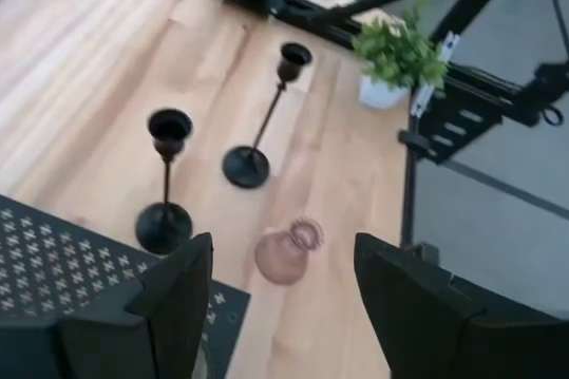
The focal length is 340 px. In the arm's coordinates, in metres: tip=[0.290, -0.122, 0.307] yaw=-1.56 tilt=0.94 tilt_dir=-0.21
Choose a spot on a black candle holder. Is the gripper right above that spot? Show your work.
Black candle holder: pixel (246, 167)
Spot straight below the gripper: (183, 360)
Error right in the picture ≈ 0.059 m
Error up in the picture ≈ 0.246 m
Picture right, in the arm's axes = (cos(yaw), sin(yaw)) = (cos(-1.56), sin(-1.56)) = (0.011, -1.000)
Picture up, in the arm's axes = (-sin(yaw), cos(yaw)) = (1.000, 0.011)
Move = error right × picture right + error up × picture up = 0.059 × (0.011, -1.000) + 0.246 × (1.000, 0.011) = (0.247, -0.056) m
Target = tip + move = (0.290, -0.122) + (0.247, -0.056) = (0.537, -0.178) m
Length of the move = √(0.247² + (-0.056)²) = 0.253 m
Lined up (within 0.02 m)? 0.253 ≥ 0.02, so no
